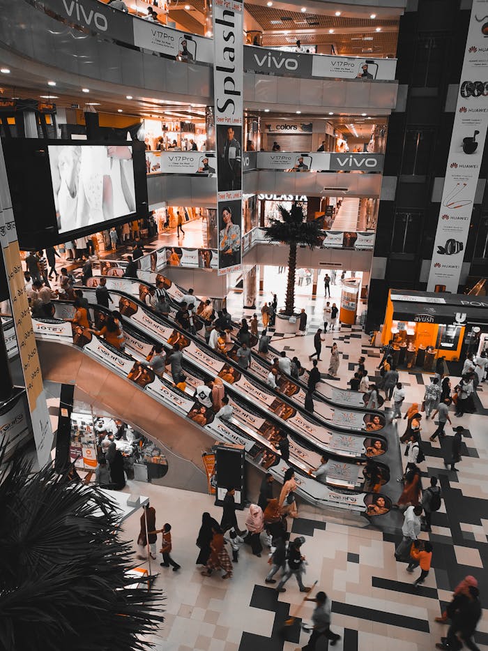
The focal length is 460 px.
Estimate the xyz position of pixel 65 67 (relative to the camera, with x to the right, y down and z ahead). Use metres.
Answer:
(-3.74, -5.41, 9.59)

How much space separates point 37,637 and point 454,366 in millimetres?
16346

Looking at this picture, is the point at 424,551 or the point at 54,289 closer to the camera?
the point at 424,551

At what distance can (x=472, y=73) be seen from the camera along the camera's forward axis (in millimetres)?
16891

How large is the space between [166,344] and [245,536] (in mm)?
5663

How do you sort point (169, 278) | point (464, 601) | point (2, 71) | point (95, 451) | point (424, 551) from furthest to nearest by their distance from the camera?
point (169, 278)
point (95, 451)
point (2, 71)
point (424, 551)
point (464, 601)

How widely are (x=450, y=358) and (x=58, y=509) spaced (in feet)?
52.7

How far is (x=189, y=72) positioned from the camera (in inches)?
583

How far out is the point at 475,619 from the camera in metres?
5.89

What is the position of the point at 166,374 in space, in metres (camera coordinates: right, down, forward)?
(-1.89, 1.19, 11.20)

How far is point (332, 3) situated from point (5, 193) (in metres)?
16.6

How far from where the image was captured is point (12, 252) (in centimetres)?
525

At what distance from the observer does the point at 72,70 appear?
991cm

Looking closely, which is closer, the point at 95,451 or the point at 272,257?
the point at 95,451

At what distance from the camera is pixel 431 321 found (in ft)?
53.1

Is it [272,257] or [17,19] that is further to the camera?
[272,257]

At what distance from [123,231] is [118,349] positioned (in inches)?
536

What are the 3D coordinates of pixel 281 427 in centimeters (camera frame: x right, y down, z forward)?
(87, 238, 1068)

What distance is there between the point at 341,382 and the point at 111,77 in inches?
436

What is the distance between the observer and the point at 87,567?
2885 mm

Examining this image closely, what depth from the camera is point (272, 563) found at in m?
7.66

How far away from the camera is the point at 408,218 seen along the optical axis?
19.2 m

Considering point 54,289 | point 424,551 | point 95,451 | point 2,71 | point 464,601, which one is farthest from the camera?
point 54,289
